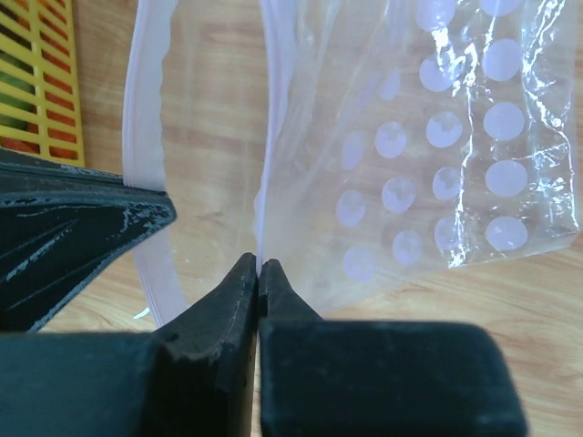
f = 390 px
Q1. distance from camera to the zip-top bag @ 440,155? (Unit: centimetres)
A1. 31.6 centimetres

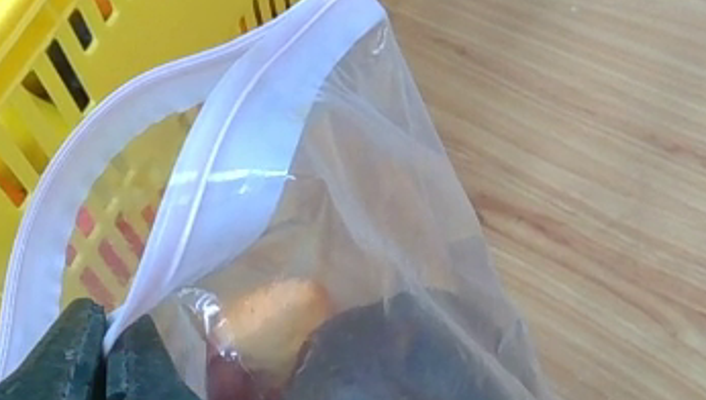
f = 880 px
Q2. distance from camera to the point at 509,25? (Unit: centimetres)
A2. 54.8 centimetres

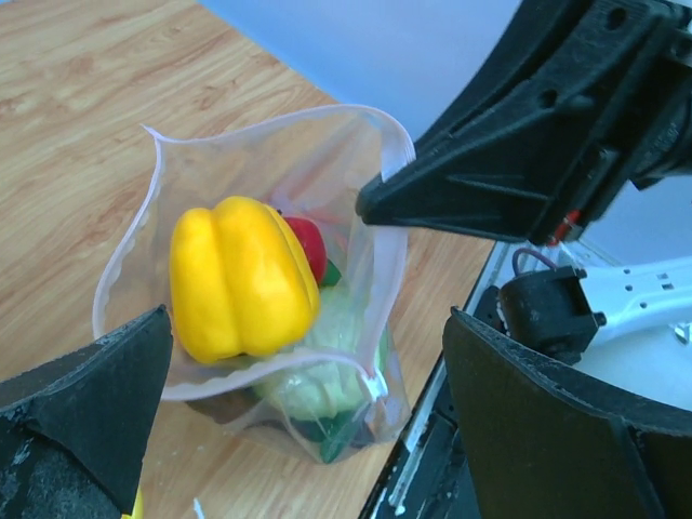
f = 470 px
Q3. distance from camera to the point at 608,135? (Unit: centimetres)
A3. 19.4 centimetres

